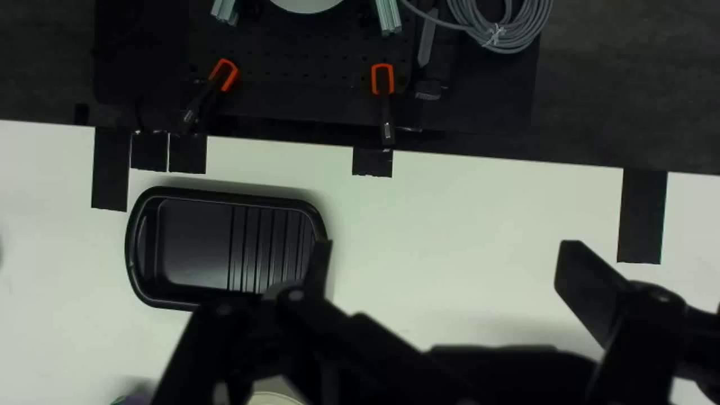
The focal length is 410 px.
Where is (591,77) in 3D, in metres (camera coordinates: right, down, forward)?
(0.692, -0.385, 1.249)

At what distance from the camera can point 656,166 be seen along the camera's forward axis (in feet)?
4.15

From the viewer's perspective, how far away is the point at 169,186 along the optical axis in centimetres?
52.1

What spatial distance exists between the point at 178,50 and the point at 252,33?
0.11 metres

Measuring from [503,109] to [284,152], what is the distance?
11.34 inches

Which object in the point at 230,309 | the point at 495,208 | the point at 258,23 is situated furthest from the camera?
the point at 258,23

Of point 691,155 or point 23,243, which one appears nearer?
point 23,243

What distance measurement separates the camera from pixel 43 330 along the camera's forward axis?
56.9cm

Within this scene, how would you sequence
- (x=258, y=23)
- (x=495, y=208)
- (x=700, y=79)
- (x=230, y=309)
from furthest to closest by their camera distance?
1. (x=700, y=79)
2. (x=258, y=23)
3. (x=495, y=208)
4. (x=230, y=309)

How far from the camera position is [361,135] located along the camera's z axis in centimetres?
55.3

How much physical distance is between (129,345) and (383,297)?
0.35 meters

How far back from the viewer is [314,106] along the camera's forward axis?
547mm

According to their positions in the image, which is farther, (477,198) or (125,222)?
(125,222)

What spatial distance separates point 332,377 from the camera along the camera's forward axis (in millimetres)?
97

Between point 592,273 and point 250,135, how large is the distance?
1.643 ft

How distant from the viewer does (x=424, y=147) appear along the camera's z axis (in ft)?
1.84

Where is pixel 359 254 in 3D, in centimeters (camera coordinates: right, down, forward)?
(-0.4, 6.4, 52.7)

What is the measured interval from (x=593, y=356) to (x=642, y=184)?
22.1cm

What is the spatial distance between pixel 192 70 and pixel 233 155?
0.14 m

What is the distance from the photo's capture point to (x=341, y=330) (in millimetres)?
94

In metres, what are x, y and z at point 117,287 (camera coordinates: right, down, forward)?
(-0.330, 0.112, 0.556)

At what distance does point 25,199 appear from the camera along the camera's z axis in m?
0.56
